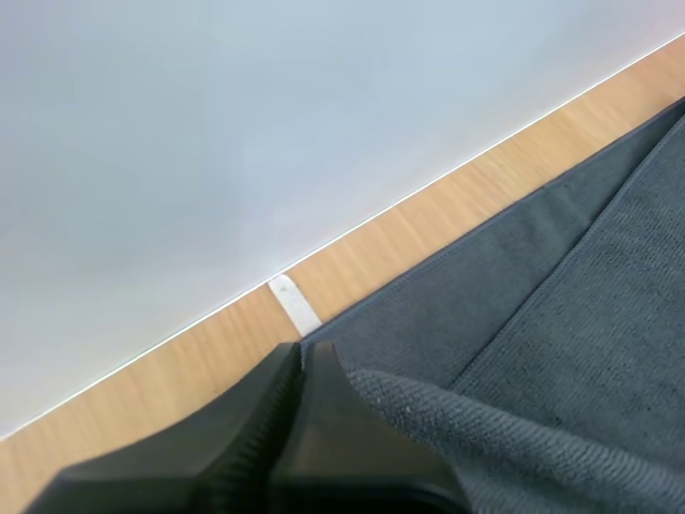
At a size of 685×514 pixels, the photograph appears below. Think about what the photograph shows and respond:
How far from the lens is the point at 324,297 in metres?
0.206

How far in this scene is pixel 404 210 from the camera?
8.85 inches

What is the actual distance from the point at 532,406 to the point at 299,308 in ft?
0.385

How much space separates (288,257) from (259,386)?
118mm

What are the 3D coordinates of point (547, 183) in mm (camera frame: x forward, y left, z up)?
(234, -112, 38)

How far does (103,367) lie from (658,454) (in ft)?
0.825

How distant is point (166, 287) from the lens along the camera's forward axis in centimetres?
17.5

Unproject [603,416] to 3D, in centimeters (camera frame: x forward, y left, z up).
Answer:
(19.2, -11.9, -7.7)

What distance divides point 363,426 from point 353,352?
0.127m

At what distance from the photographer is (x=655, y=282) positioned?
0.711ft

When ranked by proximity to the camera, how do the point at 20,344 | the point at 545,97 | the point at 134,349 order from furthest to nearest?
the point at 545,97, the point at 134,349, the point at 20,344

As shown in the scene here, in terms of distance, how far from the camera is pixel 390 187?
214 millimetres

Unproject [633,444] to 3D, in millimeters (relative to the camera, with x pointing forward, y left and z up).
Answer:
(188, -130, -88)

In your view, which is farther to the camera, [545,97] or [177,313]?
[545,97]

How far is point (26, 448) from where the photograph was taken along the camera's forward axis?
17.5 centimetres

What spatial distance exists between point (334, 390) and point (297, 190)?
0.110m

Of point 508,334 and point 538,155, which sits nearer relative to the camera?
point 508,334

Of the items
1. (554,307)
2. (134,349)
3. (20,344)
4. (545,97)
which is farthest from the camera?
(545,97)

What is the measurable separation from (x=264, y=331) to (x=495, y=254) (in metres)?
0.123

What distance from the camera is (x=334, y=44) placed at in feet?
0.473

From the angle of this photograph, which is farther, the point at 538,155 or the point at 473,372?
the point at 538,155

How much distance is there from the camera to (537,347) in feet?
0.659

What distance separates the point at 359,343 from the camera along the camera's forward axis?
0.196m
